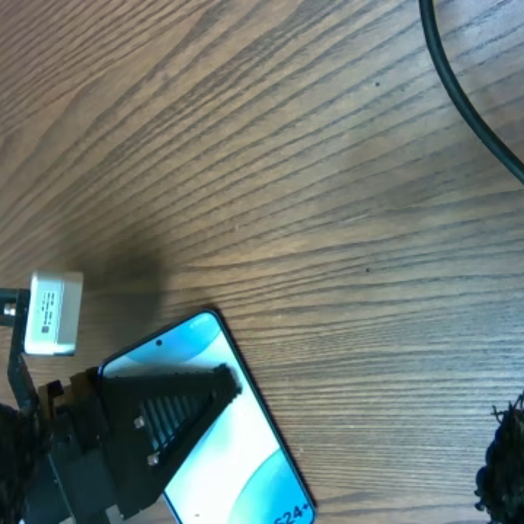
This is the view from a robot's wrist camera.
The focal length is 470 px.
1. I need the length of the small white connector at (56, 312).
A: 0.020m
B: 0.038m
B
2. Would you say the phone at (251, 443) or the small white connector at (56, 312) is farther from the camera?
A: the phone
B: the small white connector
A
